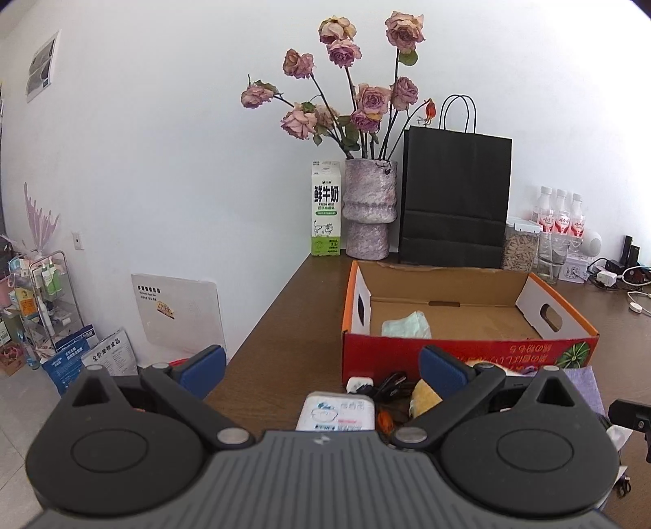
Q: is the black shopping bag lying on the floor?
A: no, it's standing on the table.
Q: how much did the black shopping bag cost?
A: can't tell from the photo
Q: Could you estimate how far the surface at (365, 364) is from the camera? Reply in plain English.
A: Along the camera's viewing axis, the surface at (365, 364) is 30.6 cm out.
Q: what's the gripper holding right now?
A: it doesn't look like it's holding anything.
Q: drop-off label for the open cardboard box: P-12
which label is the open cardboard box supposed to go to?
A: P-12
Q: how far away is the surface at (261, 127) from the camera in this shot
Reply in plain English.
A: The surface at (261, 127) sits 78.3 cm from the camera.
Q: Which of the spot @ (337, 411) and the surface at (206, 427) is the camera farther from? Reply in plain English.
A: Between the spot @ (337, 411) and the surface at (206, 427), the object deeper in the scene is the spot @ (337, 411).
